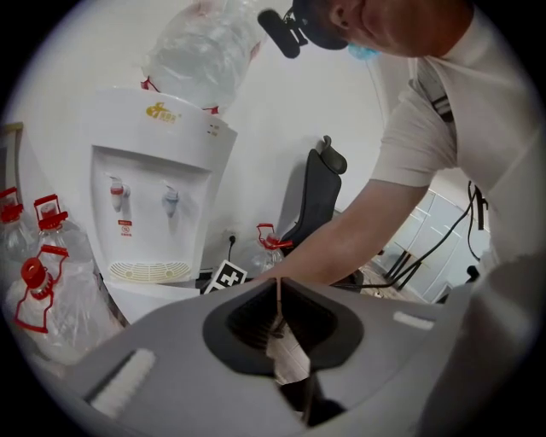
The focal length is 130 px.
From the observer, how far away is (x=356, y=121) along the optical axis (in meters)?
0.845

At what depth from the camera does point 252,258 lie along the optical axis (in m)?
0.585

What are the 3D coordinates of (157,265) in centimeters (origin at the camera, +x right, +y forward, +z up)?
(-31.9, 26.8, -13.3)

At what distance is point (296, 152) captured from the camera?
27.15 inches

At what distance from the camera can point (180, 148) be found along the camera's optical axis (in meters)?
0.185

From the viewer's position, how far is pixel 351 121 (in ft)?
2.676

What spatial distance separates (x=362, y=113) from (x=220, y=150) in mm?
1367

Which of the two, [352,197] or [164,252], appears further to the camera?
[352,197]

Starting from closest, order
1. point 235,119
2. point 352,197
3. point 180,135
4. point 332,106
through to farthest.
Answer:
1. point 180,135
2. point 235,119
3. point 332,106
4. point 352,197

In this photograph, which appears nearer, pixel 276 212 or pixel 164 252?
pixel 164 252

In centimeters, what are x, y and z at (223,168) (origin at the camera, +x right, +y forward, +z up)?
(-10.9, 25.5, 10.5)

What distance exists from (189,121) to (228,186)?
410 mm

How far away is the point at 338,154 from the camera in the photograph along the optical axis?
2.669 feet

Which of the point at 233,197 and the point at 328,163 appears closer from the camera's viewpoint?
the point at 233,197

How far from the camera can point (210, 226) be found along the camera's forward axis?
619mm

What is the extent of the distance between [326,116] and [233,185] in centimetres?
73.0

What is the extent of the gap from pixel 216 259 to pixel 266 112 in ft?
2.754

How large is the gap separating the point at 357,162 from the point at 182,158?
1.484 meters

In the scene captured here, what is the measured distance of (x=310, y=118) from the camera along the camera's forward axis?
24.37 inches

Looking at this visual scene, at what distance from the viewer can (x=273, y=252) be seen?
596 mm

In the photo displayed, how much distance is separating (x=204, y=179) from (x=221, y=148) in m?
0.074

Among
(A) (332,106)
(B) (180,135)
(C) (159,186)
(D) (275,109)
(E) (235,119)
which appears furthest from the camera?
(A) (332,106)

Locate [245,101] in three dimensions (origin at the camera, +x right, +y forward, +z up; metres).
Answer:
(-0.117, 0.413, 0.471)
